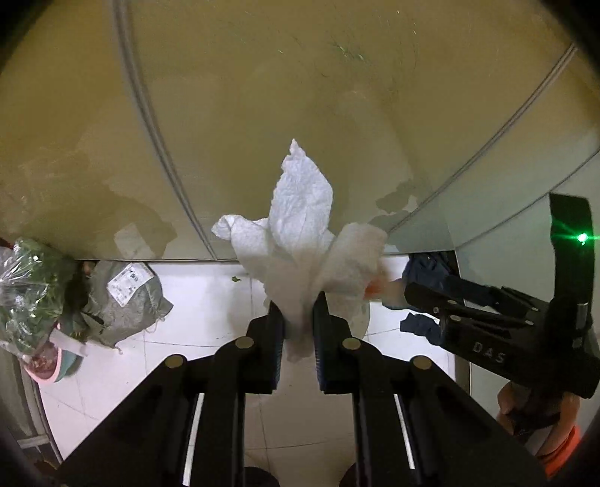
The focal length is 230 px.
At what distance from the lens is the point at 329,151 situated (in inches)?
7.97

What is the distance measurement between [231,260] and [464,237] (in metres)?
0.613

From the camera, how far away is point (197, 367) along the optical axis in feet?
0.212

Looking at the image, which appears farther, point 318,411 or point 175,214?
point 318,411

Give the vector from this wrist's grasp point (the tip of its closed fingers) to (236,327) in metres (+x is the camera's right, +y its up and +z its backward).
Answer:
(-0.149, -0.165, -0.364)

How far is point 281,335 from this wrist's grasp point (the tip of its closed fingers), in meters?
0.046

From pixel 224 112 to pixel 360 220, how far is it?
10.61 inches

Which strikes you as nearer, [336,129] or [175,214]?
[336,129]

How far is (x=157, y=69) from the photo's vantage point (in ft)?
0.312

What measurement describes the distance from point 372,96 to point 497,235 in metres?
0.542

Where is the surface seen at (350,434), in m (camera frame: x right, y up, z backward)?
(0.129, -0.493, -0.420)

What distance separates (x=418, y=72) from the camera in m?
0.115

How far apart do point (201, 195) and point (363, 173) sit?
0.187 metres

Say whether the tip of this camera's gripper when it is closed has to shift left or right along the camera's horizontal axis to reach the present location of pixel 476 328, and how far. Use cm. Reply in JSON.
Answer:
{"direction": "right", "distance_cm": 8.7}

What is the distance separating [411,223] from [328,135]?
0.907 ft

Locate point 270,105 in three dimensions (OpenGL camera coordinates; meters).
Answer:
(-0.022, 0.099, -0.146)

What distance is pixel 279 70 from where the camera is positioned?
0.387ft

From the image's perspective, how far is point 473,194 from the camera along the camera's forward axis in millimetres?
286

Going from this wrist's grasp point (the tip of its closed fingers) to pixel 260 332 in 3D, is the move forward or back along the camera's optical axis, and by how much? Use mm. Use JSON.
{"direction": "back", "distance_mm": 47}

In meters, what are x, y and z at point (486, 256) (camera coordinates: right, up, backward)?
(0.502, -0.041, -0.469)

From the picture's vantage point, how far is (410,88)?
0.130 m

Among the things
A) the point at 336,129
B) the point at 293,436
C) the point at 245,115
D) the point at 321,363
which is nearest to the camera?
the point at 321,363

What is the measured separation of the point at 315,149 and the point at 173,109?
0.417 ft

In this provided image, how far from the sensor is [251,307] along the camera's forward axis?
519mm

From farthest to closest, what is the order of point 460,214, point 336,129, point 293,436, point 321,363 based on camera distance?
point 293,436 > point 460,214 > point 336,129 > point 321,363

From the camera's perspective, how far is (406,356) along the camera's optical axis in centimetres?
53.1

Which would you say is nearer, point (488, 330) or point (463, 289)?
point (488, 330)
